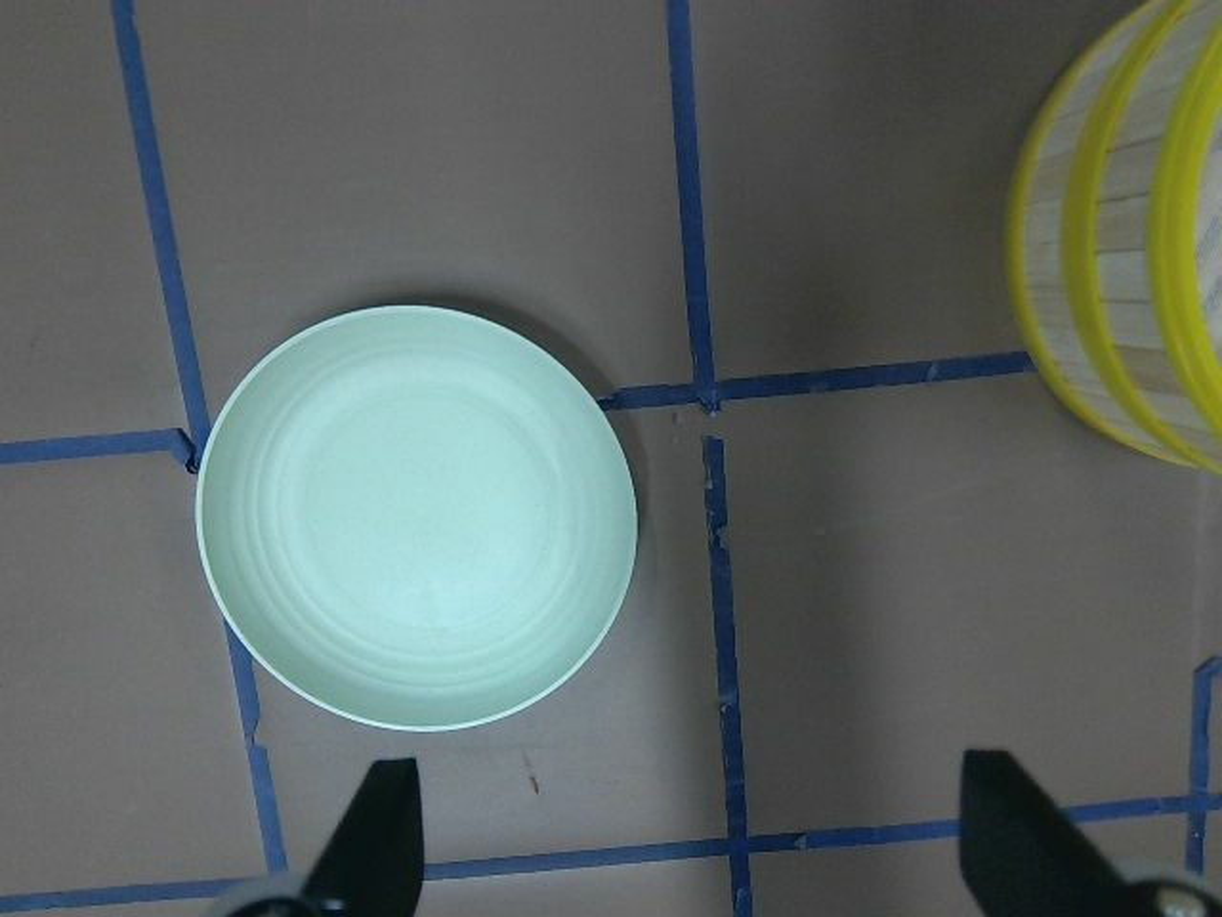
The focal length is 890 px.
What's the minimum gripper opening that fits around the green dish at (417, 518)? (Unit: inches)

About 7.9 in.

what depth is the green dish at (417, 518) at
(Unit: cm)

About 42.8 cm.

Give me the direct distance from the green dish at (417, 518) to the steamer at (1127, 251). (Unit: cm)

About 31.7 cm.

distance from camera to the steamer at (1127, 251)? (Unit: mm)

About 312 mm.

